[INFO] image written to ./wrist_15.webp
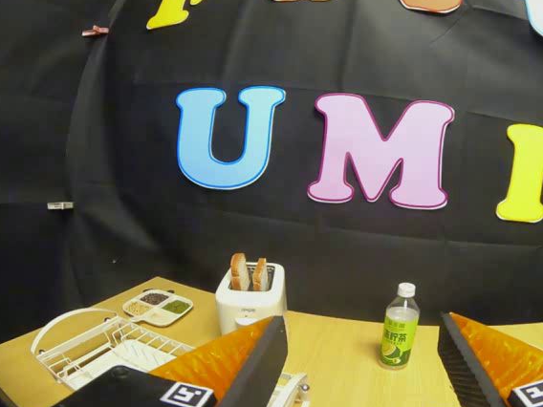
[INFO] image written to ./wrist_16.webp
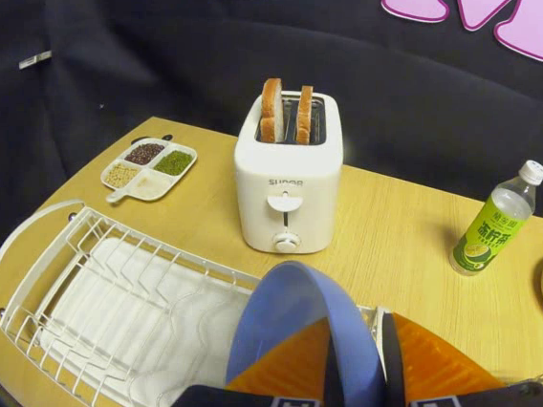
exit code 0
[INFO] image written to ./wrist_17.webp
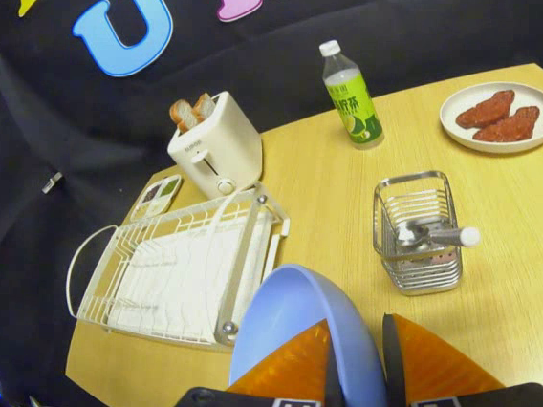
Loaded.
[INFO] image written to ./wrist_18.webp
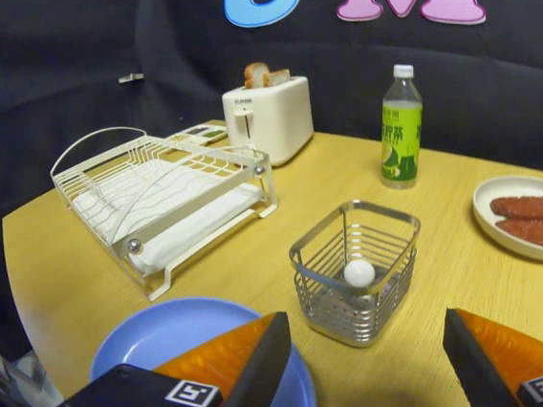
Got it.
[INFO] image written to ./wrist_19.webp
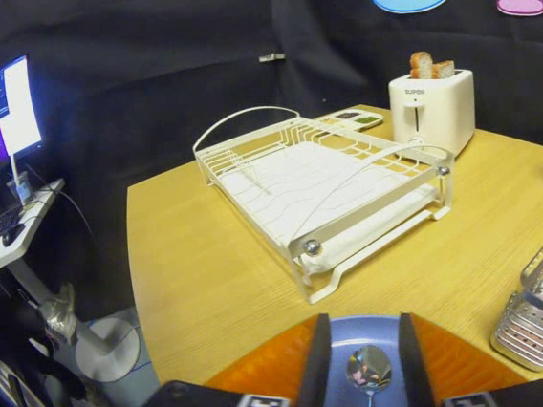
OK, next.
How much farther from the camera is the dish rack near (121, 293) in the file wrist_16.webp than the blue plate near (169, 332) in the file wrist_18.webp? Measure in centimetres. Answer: 9.1cm
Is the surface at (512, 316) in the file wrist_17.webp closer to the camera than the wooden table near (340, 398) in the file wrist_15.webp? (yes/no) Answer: yes
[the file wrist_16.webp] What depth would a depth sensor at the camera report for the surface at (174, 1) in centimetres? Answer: about 46.1cm
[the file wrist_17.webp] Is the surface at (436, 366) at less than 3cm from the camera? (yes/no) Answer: no
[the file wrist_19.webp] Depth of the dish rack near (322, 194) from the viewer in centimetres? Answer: about 47.0cm
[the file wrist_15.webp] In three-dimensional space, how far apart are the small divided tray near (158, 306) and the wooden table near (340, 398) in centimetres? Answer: about 47.7cm
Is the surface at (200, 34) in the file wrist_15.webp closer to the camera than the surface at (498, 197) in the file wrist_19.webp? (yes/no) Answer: no
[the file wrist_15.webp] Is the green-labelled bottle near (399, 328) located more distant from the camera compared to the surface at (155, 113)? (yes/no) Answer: no
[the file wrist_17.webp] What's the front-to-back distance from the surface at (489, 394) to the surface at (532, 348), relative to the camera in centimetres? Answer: about 12.0cm
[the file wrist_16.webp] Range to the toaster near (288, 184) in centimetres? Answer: about 31.4cm
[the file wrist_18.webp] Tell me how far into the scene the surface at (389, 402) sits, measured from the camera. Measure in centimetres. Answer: about 17.9cm
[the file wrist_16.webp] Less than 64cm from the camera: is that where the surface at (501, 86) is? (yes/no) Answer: yes
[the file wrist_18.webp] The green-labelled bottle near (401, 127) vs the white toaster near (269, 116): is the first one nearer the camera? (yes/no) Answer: yes
